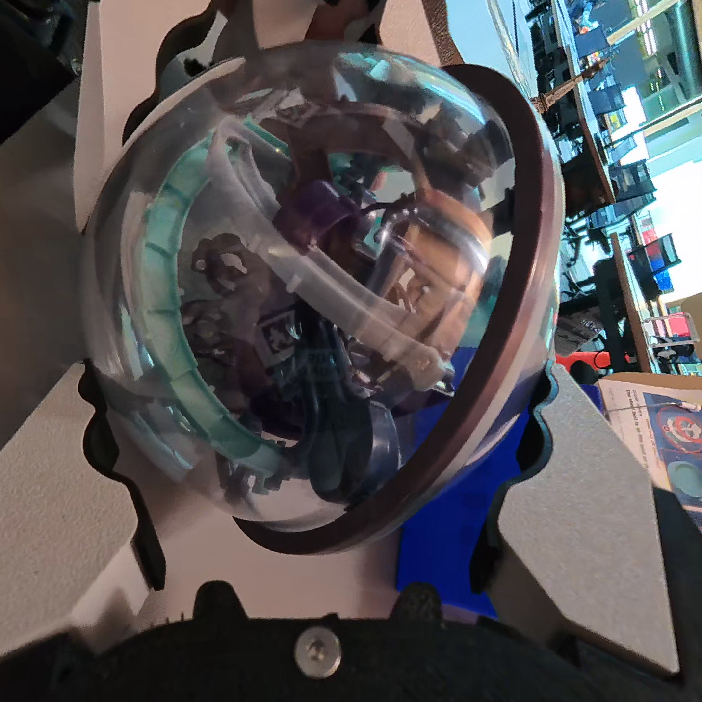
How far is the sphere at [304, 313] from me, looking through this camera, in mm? 89mm
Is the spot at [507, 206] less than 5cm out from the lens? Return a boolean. False
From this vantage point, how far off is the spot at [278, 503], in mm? 96mm
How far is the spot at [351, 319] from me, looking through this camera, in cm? 8.4cm
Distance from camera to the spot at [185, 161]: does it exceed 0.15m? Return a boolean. False
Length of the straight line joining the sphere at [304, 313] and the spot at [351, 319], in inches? 0.5in
